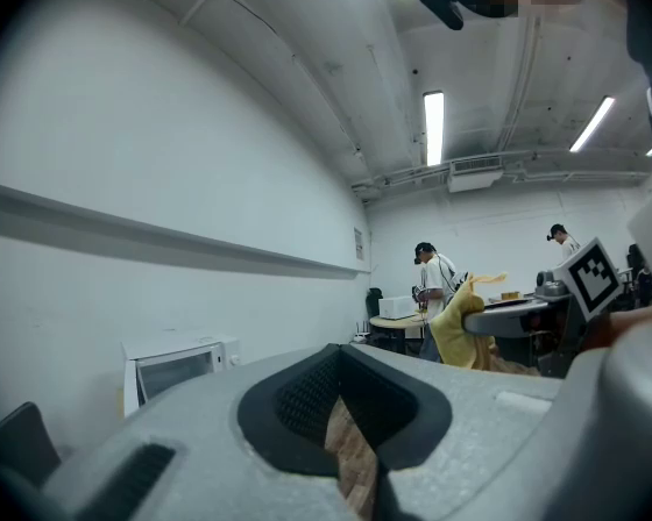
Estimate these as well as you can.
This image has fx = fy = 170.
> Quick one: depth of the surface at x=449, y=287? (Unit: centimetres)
129.6 centimetres.
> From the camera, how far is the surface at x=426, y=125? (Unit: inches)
59.6 inches.
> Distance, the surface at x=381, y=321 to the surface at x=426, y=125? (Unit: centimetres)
243.2 centimetres.
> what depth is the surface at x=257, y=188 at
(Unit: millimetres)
1253 millimetres.
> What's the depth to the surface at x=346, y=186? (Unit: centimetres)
305.6 centimetres.
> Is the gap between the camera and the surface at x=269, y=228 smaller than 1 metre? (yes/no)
No.
